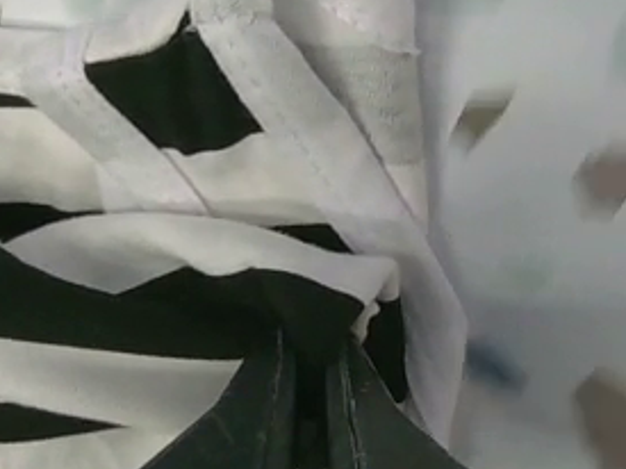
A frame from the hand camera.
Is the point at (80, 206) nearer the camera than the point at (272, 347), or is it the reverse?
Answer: The point at (272, 347)
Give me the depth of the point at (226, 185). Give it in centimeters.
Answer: Approx. 14.6 cm
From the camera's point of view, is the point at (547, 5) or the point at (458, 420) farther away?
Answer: The point at (458, 420)
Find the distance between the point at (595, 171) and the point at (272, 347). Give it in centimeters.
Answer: Approx. 5.4 cm
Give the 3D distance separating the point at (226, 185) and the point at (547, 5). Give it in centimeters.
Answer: Approx. 5.7 cm
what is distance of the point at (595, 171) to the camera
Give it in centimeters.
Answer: Approx. 12.9 cm
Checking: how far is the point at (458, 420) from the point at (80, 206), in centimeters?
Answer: Approx. 7.7 cm
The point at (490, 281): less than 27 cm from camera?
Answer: Yes
